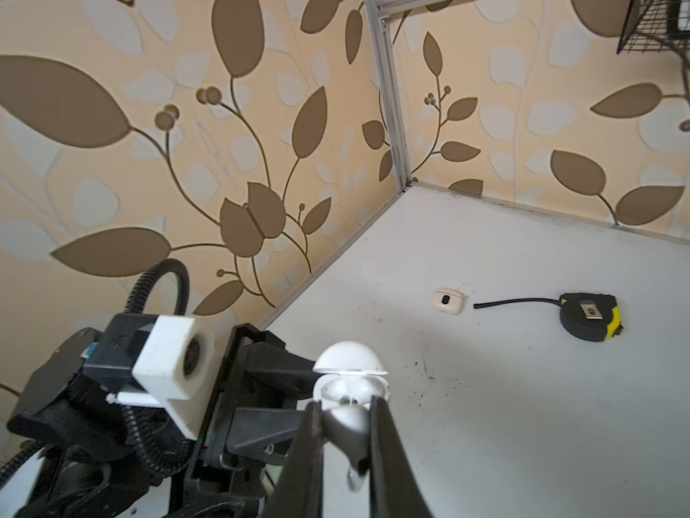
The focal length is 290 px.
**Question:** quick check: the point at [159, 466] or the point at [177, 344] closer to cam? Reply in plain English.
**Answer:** Closer: the point at [177, 344]

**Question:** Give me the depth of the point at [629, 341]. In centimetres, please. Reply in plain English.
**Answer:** 42.5 centimetres from the camera.

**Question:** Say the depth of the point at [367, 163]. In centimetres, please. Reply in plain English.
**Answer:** Maybe 80.8 centimetres.

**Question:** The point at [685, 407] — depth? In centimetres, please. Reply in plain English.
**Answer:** The depth is 36.0 centimetres.

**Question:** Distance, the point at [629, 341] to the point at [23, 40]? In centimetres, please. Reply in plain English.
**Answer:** Just about 88.3 centimetres.

